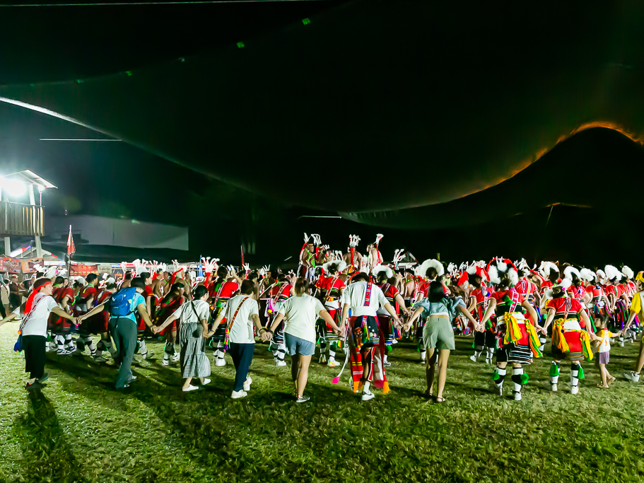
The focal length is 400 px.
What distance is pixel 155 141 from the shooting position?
7705 millimetres

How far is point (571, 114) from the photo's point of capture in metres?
8.54

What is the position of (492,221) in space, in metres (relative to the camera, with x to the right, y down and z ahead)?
(8.55, -0.99, 20.02)

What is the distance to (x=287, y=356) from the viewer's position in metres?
8.44

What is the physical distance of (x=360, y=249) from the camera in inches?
894

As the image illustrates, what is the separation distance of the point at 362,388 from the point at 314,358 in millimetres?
2556

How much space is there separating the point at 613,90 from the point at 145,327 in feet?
33.6

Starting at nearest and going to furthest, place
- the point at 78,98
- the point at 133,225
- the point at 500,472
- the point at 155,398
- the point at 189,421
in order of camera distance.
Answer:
the point at 500,472
the point at 189,421
the point at 155,398
the point at 78,98
the point at 133,225

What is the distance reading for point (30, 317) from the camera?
553 centimetres

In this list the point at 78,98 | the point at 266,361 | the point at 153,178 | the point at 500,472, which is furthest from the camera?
the point at 153,178

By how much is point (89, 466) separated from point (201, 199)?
16372 millimetres

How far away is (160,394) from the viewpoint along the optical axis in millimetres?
5600

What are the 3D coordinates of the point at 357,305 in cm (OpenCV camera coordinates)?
(51, 92, 573)

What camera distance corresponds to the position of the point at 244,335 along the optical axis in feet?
17.6

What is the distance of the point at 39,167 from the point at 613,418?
73.1 feet

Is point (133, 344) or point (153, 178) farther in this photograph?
point (153, 178)

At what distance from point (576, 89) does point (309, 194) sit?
19.0ft

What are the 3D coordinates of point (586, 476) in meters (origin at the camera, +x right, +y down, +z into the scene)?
(2.24, 1.99, 3.38)

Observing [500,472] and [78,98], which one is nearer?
[500,472]

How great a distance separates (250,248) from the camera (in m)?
21.3

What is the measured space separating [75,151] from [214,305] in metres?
13.0

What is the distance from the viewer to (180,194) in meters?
18.3

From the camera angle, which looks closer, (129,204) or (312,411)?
(312,411)
